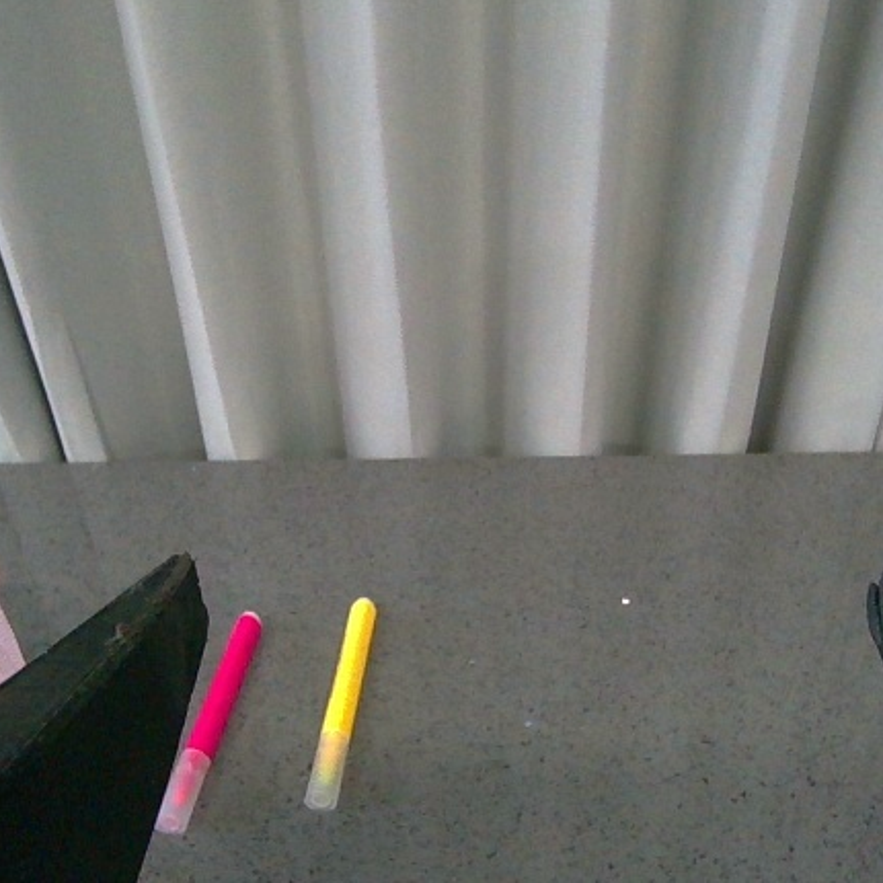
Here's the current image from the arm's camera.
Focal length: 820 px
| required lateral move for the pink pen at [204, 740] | Left. |
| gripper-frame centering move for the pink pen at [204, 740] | Left by 13.7 cm, down by 28.3 cm. |
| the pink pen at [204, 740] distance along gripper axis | 19.2 cm. |
